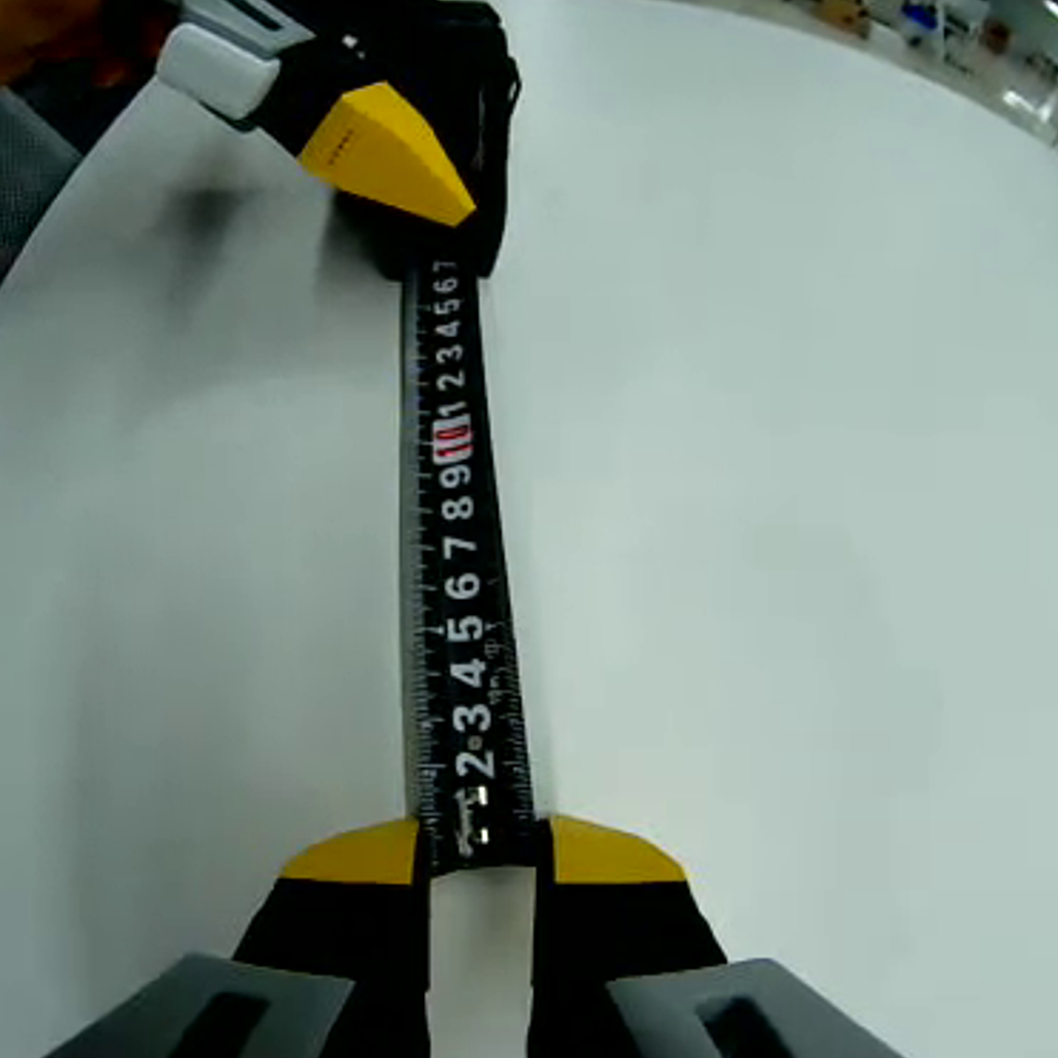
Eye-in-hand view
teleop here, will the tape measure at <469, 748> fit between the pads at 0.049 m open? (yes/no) Yes
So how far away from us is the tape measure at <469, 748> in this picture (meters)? The estimated depth of the tape measure at <469, 748> from the camera is 0.113 m.
